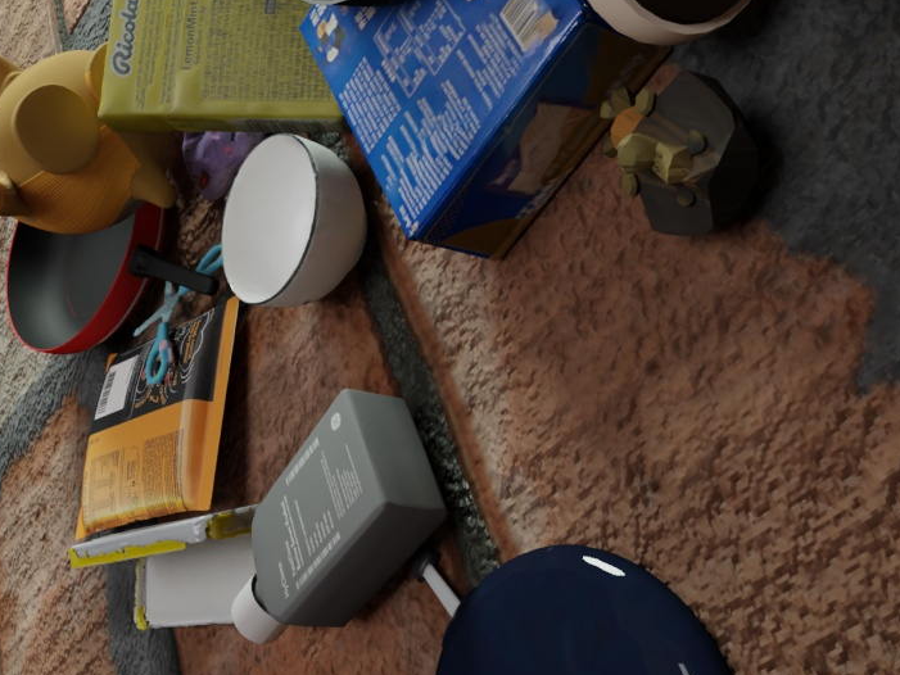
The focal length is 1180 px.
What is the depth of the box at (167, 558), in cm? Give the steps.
Opposite edges: (70, 563), (251, 527)
Physical size parallel to the image plane ≈ 13.0 cm
Size in pixels = √((251 − 70)² + (563 − 527)²) = 185 px
Depth = focal length × physical size ÷ size in pixels = 1180 × 13.0 ÷ 185 = 82.9 cm
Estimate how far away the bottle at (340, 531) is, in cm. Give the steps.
Opposite edges: (406, 406), (240, 634)
Physical size parallel to the image plane ≈ 16.5 cm
Size in pixels = √((406 − 240)² + (634 − 406)²) = 282 px
Depth = focal length × physical size ÷ size in pixels = 1180 × 16.5 ÷ 282 = 69.0 cm
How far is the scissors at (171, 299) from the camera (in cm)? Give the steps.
Opposite edges: (218, 244), (145, 384)
Physical size parallel to the image plane ≈ 12.4 cm
Size in pixels = √((218 − 145)² + (384 − 244)²) = 158 px
Depth = focal length × physical size ÷ size in pixels = 1180 × 12.4 ÷ 158 = 92.6 cm
